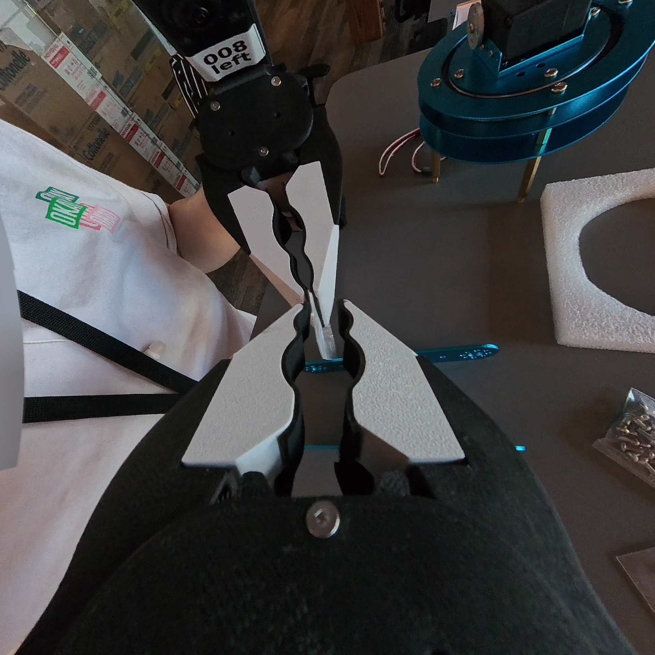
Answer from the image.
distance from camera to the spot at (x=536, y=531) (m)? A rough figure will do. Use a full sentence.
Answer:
From the viewpoint of this photo, the spot at (x=536, y=531) is 0.05 m away.
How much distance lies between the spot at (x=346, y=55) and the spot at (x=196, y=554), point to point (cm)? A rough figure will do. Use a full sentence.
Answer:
The spot at (x=196, y=554) lies at a distance from the spot at (x=346, y=55) of about 378 cm.
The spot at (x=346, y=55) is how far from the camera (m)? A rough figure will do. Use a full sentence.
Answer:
The camera is separated from the spot at (x=346, y=55) by 2.69 m.
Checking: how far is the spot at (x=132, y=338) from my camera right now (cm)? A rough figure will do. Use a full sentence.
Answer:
From the viewpoint of this photo, the spot at (x=132, y=338) is 22 cm away.
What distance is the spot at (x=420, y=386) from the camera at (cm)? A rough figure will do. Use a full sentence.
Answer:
Looking through the camera, the spot at (x=420, y=386) is about 8 cm away.
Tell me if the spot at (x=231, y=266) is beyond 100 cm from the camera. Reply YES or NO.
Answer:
YES
